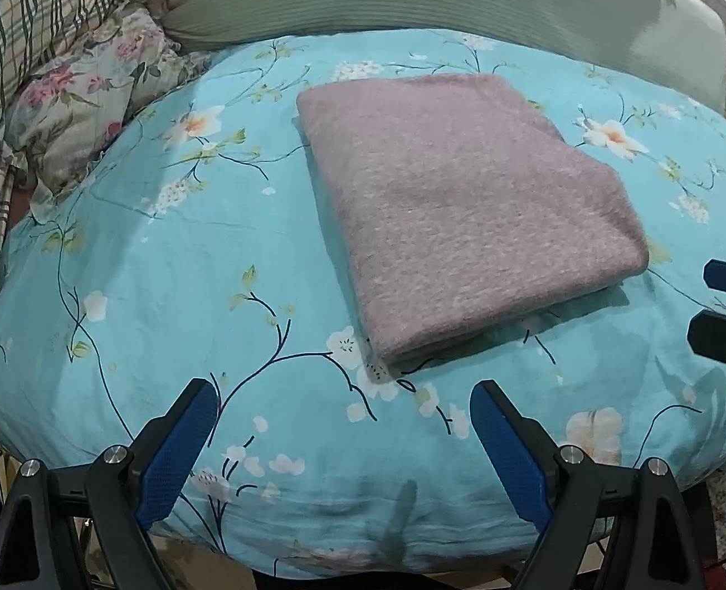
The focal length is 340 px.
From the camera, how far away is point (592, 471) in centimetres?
6.3

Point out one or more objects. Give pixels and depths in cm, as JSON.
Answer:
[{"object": "folded mauve garment", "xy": [467, 224], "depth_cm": 21.5}, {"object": "blue flowered bedsheet", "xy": [171, 269], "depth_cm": 25.2}, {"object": "flowered pillow", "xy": [88, 97], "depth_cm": 33.0}]

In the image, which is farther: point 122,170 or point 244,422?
point 122,170

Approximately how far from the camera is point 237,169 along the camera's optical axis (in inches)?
12.81

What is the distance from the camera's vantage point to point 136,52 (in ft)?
1.261

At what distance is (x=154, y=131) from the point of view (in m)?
0.403

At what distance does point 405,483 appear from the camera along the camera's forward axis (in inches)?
6.45

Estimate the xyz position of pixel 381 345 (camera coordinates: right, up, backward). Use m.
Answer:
(0.010, -0.027, -0.184)

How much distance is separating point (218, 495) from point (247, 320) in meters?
0.117

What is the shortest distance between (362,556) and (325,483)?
56 millimetres

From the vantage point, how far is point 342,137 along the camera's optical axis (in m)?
0.272

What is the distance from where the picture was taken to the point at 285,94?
0.409m

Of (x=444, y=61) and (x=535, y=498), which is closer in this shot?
(x=535, y=498)

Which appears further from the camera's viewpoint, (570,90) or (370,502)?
(570,90)

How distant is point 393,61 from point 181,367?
19.95 inches

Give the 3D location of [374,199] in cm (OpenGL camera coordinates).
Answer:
(0.8, 6.4, -22.5)

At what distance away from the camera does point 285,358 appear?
8.10 inches

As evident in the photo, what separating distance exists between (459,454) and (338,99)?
1.109 ft
